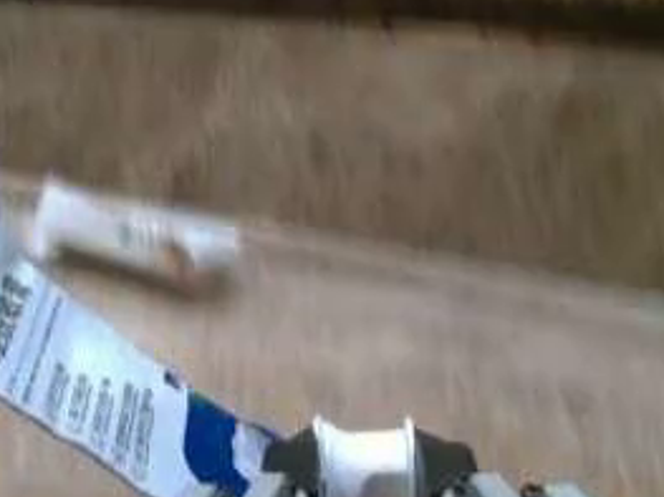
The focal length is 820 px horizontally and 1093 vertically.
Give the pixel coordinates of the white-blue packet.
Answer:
(51, 351)

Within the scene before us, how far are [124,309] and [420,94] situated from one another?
232mm

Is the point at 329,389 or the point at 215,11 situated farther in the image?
the point at 215,11

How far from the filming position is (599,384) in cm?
45.9

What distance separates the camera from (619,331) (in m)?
0.519

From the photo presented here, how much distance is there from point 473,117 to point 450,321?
4.60 inches

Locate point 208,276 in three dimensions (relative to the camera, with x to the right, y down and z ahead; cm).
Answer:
(-8.0, 1.3, 53.7)

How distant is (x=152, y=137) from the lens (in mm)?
694

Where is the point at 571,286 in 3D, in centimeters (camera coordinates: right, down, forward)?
(16.4, 1.9, 56.7)

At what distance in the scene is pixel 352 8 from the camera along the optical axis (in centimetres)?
59.8

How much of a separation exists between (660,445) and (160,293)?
0.314 meters

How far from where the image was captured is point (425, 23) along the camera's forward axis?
0.578m

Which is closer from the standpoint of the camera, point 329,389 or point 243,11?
point 329,389

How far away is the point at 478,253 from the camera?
0.591 meters

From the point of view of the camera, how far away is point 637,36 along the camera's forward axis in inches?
20.48

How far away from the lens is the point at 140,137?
2.293ft

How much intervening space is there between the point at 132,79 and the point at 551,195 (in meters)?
0.352
